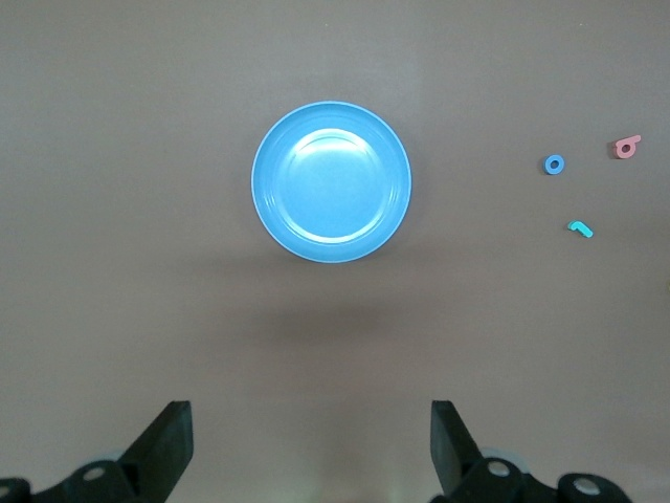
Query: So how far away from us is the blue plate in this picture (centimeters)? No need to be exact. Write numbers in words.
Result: fifty-two centimetres
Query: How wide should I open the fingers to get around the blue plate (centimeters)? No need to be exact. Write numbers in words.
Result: twenty centimetres
